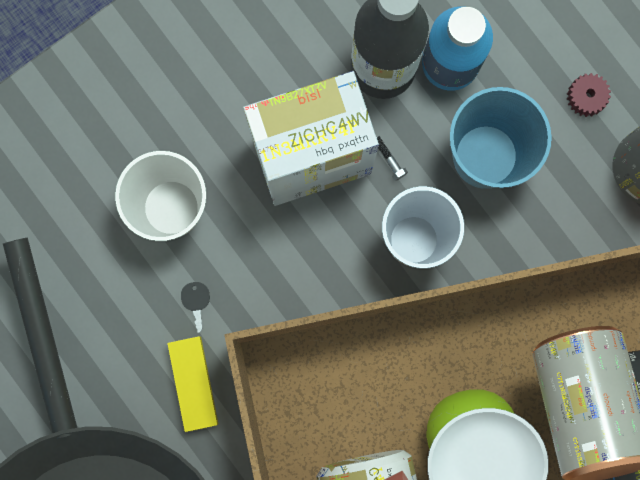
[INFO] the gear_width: 3.5 centimeters.
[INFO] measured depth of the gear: 119.9 centimeters.
